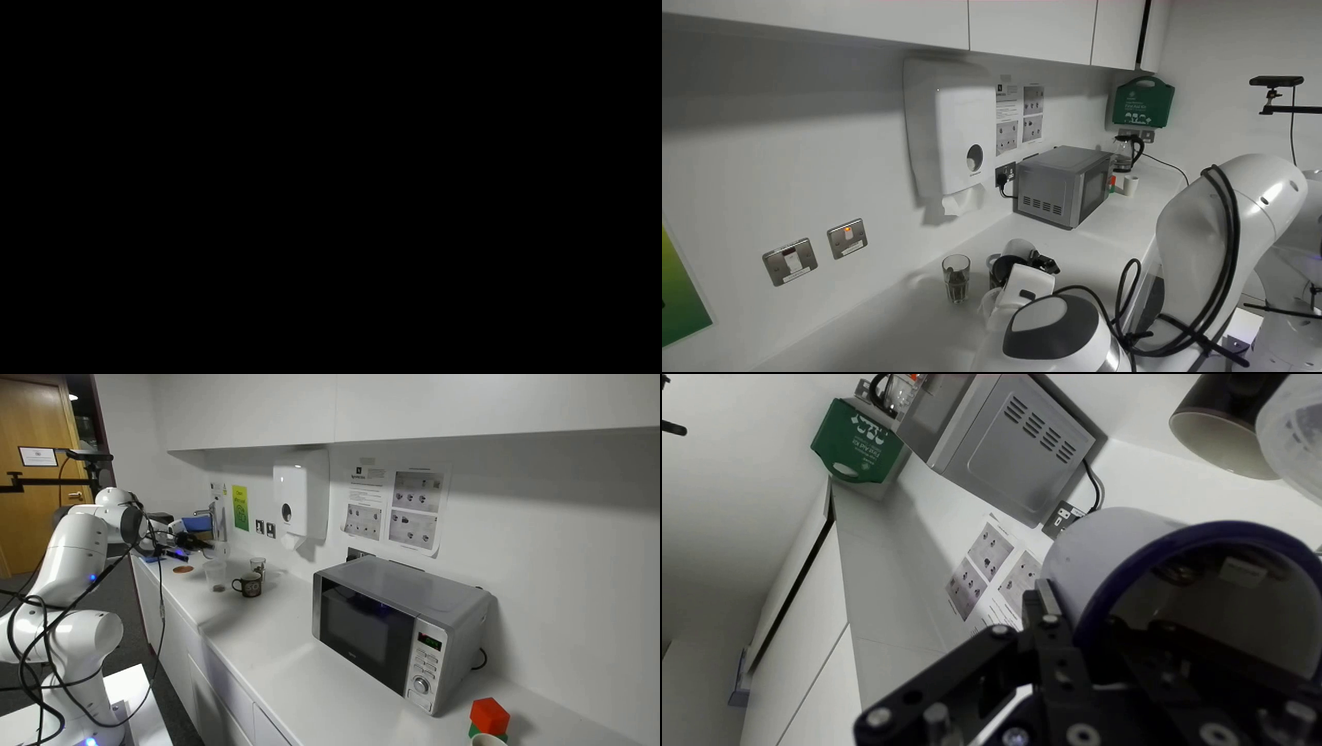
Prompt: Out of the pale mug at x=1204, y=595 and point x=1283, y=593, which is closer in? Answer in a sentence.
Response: Weighing the pale mug at x=1204, y=595 against point x=1283, y=593 for camera distance, the nearer is point x=1283, y=593.

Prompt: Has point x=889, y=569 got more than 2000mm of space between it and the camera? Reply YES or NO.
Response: NO.

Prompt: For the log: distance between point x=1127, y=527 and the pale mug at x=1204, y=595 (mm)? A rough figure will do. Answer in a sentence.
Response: The direct distance between point x=1127, y=527 and the pale mug at x=1204, y=595 works out to 68mm.

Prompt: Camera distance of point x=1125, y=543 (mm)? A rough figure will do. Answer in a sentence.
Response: Seen from the camera, point x=1125, y=543 lies at a depth of 129mm.

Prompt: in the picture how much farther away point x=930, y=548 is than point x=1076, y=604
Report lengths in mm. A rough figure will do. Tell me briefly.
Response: Along the viewing axis, point x=930, y=548 lies beyond point x=1076, y=604 by 944mm.

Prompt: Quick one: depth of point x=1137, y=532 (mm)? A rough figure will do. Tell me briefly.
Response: From the lens, point x=1137, y=532 is about 131mm away.

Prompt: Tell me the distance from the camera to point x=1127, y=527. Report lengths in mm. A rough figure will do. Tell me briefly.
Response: Point x=1127, y=527 has a depth from the camera of 140mm.

